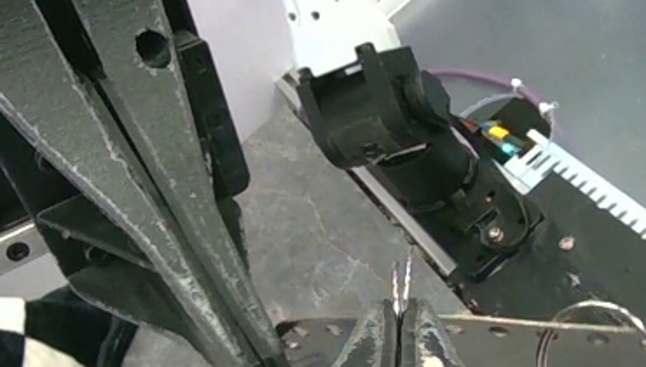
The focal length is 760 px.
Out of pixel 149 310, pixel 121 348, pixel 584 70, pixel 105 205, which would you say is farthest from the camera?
pixel 121 348

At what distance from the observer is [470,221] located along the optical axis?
0.546 m

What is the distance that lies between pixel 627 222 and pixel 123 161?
15.81 inches

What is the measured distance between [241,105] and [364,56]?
1.193 ft

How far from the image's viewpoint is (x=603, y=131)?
547 mm

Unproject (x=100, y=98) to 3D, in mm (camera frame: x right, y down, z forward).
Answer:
(-49, -18, 175)

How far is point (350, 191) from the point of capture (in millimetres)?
674

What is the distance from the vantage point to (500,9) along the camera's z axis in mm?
710

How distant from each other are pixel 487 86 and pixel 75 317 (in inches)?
16.82

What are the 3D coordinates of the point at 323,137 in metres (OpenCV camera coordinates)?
(0.002, -0.031, 0.517)

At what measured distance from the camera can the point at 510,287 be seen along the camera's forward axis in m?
0.507

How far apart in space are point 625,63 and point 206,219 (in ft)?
1.622

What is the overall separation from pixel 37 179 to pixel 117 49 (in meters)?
0.046

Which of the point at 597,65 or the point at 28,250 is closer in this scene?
the point at 28,250

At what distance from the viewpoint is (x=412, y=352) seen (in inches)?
4.54

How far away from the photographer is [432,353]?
11.4 cm

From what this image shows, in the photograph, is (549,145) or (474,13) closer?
(549,145)

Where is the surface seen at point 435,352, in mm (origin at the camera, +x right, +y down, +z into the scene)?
(18, 26, 114)

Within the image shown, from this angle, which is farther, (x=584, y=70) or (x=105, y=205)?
(x=584, y=70)

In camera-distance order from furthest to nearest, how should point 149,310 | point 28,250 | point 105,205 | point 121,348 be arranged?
point 121,348
point 28,250
point 149,310
point 105,205

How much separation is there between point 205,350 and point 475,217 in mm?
396

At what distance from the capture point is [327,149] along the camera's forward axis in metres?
0.520

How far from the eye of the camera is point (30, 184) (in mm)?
200
